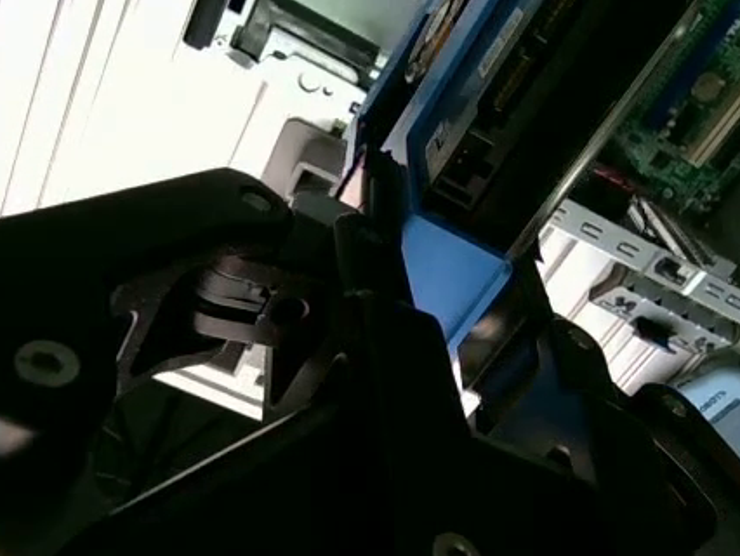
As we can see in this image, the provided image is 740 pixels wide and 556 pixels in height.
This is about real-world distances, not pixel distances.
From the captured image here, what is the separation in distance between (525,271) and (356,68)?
189mm

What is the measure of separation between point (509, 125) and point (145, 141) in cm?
41.8

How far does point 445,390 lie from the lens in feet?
0.29

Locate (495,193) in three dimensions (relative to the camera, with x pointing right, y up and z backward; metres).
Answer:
(0.026, 0.017, -0.140)

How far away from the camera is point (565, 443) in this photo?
0.325 feet

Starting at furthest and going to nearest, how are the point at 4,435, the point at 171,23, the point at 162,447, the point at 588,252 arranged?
the point at 162,447, the point at 588,252, the point at 171,23, the point at 4,435

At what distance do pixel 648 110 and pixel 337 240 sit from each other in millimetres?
404

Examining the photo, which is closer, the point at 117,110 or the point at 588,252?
the point at 117,110

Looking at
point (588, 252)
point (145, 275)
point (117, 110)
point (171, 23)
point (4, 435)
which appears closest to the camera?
point (4, 435)

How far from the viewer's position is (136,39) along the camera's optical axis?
0.46m

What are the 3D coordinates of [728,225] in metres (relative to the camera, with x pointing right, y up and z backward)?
(0.245, 0.036, -0.459)

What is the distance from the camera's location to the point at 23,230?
3.22 inches

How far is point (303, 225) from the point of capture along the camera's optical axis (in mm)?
118

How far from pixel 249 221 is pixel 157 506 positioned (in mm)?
48

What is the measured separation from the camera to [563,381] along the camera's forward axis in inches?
4.32

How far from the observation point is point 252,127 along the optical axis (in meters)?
0.49

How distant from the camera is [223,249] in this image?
99 millimetres

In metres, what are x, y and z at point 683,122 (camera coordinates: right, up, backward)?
(0.212, 0.105, -0.454)

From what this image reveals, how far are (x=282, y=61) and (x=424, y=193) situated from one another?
0.590 feet

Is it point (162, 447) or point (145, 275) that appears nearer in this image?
point (145, 275)

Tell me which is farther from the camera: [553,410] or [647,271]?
[647,271]

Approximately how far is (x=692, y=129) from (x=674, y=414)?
1.303ft

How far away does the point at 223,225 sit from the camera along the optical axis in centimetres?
9.9
